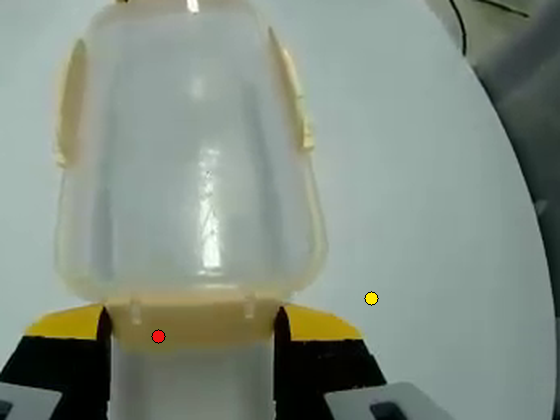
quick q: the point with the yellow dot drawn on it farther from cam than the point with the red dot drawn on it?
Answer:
Yes
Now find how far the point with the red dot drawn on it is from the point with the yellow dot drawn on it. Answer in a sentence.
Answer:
distance from the point with the yellow dot drawn on it to the point with the red dot drawn on it is roughly 13.6cm
